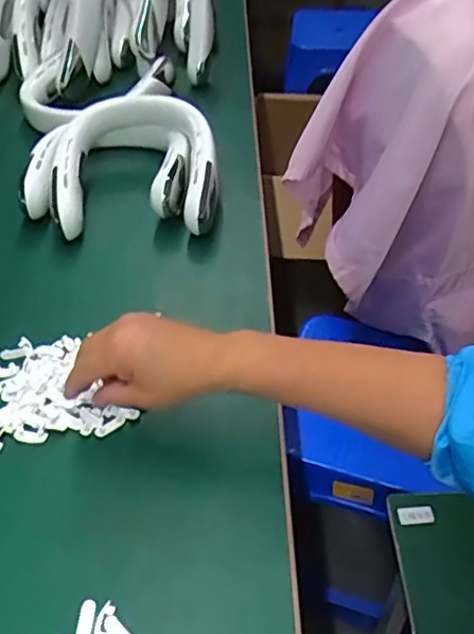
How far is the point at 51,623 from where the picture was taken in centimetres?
43.9

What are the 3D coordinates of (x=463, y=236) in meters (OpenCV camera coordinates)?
(0.305, -0.108, 0.858)

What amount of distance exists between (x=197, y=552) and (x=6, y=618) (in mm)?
138

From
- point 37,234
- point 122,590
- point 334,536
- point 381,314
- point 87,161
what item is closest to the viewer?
point 122,590

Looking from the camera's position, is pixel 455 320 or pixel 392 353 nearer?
pixel 392 353

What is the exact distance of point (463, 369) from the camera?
1.462 ft

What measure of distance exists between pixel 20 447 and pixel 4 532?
0.077 meters

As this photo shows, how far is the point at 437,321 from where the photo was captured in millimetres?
904

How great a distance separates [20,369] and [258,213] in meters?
0.332

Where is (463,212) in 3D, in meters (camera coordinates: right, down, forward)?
(0.292, -0.133, 0.820)

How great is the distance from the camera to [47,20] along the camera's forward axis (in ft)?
3.326

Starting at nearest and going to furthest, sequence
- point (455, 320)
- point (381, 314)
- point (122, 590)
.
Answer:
point (122, 590) < point (455, 320) < point (381, 314)

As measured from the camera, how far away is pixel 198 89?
3.294 ft

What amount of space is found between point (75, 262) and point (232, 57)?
0.644 meters

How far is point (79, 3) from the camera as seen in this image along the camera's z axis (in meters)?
0.934

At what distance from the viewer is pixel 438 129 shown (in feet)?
2.224

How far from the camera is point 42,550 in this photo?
480 mm

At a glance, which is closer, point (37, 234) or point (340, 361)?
point (340, 361)

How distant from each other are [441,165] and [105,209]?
39.1cm

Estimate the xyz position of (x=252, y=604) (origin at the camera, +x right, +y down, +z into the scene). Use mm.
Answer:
(11, 201, 444)

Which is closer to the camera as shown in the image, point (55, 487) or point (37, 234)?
point (55, 487)

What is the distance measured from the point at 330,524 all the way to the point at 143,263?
2.581ft

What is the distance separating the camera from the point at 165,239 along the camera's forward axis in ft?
2.409
